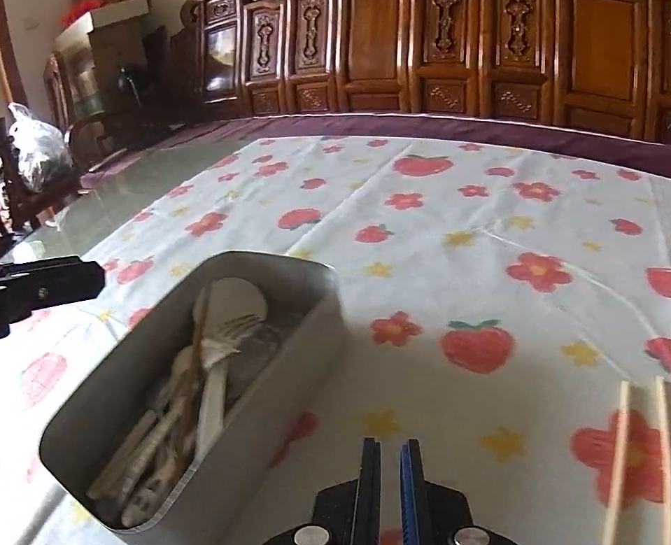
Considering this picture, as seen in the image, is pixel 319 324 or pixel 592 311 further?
pixel 592 311

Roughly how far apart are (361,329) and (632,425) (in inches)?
7.73

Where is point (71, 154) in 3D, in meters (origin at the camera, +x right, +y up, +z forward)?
(-1.100, 0.530, 1.506)

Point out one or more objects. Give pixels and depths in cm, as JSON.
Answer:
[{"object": "metal tray", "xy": [290, 359], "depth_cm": 23.1}]

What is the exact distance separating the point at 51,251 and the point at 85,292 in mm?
551

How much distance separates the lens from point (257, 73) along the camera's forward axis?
61.19 inches

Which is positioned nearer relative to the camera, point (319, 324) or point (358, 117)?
point (319, 324)

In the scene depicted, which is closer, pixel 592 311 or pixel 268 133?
pixel 592 311

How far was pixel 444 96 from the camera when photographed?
121.8cm

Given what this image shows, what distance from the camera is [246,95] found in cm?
161.3

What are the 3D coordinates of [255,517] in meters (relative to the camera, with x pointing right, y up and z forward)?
(-0.046, -0.127, 0.200)

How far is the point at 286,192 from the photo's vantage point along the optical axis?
55.6 cm

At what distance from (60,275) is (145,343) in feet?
0.367

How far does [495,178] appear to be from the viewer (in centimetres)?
50.0

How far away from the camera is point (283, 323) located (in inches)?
12.75

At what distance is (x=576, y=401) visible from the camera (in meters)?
0.221

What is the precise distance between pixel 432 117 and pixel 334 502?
1245 millimetres

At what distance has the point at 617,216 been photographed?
1.294 feet
